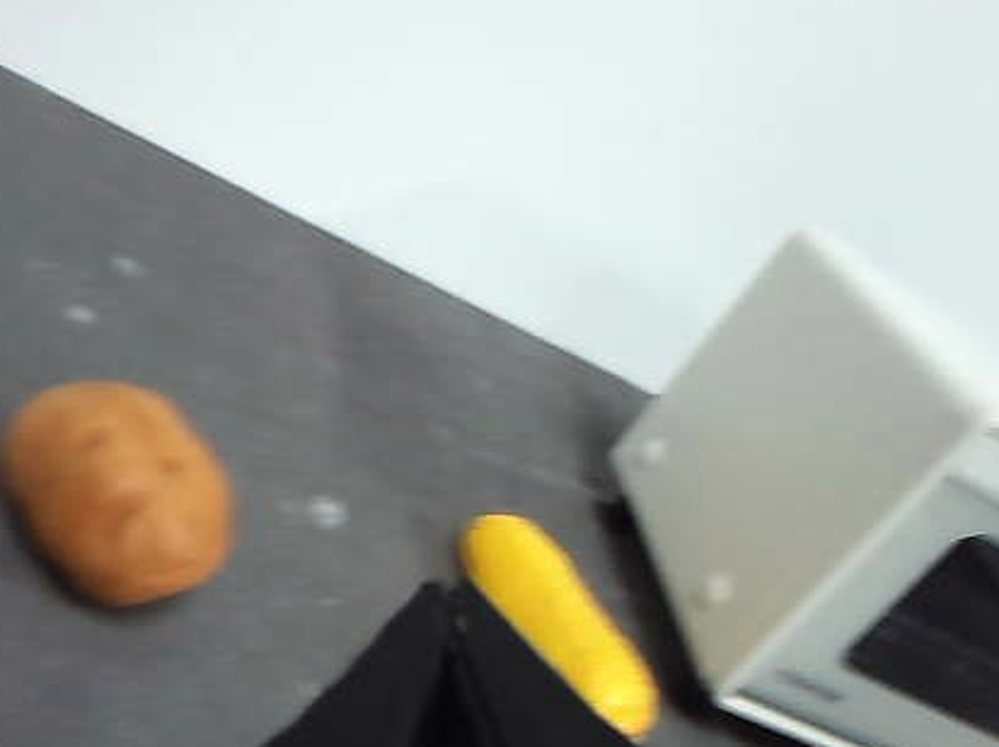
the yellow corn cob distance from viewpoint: 49.6 centimetres
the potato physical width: 6.3 centimetres
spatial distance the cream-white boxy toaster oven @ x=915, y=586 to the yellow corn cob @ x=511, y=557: 17.6 centimetres
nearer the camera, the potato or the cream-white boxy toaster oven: the potato
